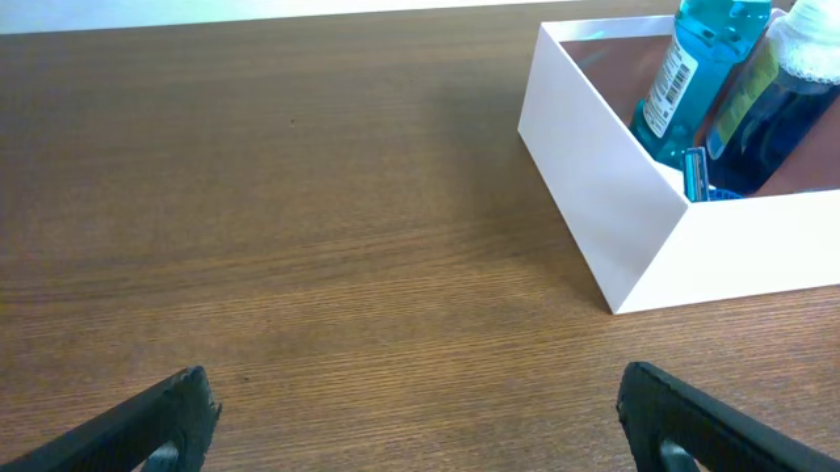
<question>Left or right of the gripper: the teal bottle seen at [694, 66]?</question>
<answer>Right.</answer>
<question>how much further forward from the jaw tips to the teal bottle seen at [694, 66]</question>
<answer>8.4 inches.</answer>
<question>Where does the teal bottle seen at [694, 66] lie vertically with respect to the gripper's line of approach, according to the wrist camera?</question>
<answer>Up by 2.1 inches.</answer>
